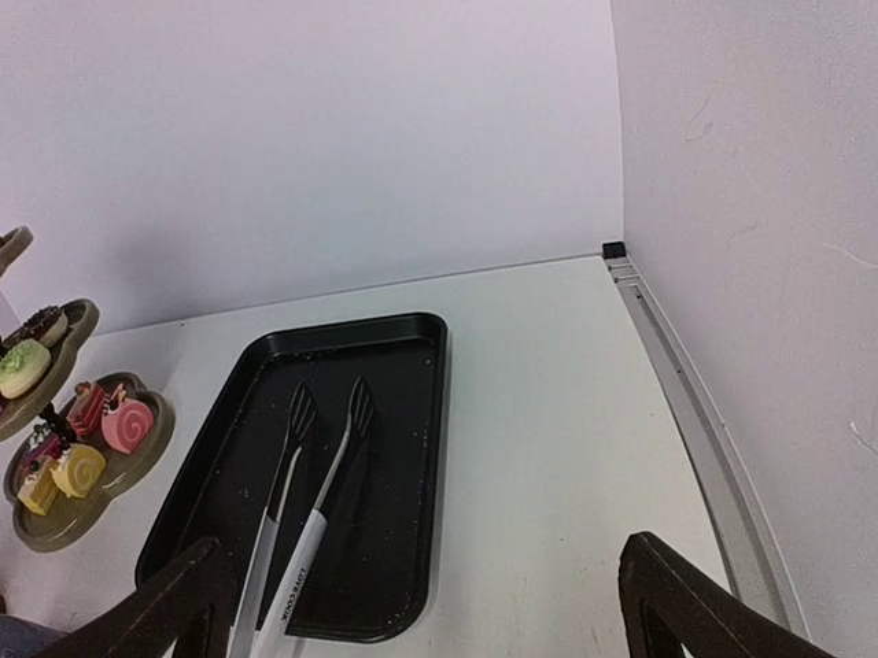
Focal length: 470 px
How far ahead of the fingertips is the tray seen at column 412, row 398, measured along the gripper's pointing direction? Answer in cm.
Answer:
30.5 cm
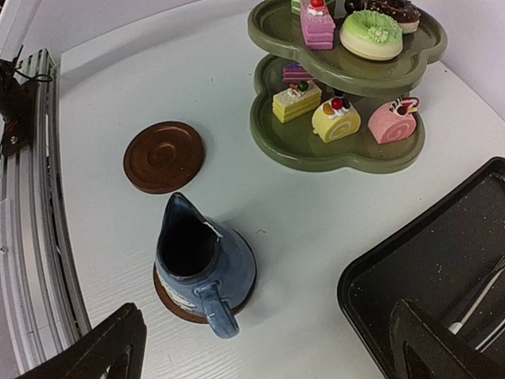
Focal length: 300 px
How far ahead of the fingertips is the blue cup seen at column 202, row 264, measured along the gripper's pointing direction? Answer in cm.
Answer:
10.9 cm
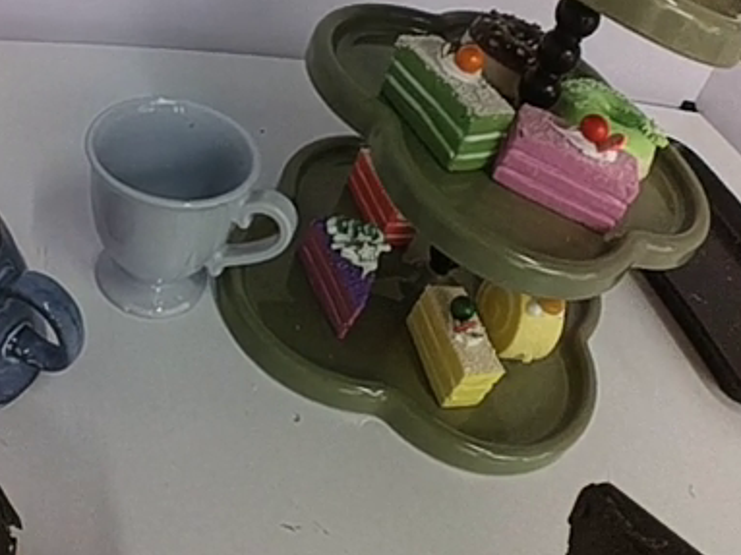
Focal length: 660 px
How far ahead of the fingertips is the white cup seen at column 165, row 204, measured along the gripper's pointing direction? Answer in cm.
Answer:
19.7 cm
